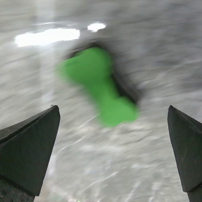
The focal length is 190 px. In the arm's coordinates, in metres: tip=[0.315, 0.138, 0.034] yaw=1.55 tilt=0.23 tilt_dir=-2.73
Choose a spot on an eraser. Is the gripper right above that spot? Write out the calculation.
Eraser: pixel (98, 88)
Going straight down, the gripper lands at: (112, 111)
Error right in the picture ≈ -0.009 m
Error up in the picture ≈ 0.021 m
Picture right, in the arm's axes = (cos(yaw), sin(yaw)) = (cos(1.55), sin(1.55)) = (0.021, 1.000)
Picture up, in the arm's axes = (-sin(yaw), cos(yaw)) = (-1.000, 0.021)
Move = error right × picture right + error up × picture up = -0.009 × (0.021, 1.000) + 0.021 × (-1.000, 0.021) = (-0.021, -0.009) m
Goal = tip + move = (0.315, 0.138) + (-0.021, -0.009) = (0.294, 0.129) m
Distance to move = √((-0.021)² + (-0.009)²) = 0.023 m
Lined up (within 0.02 m)? 0.023 ≥ 0.02, so no
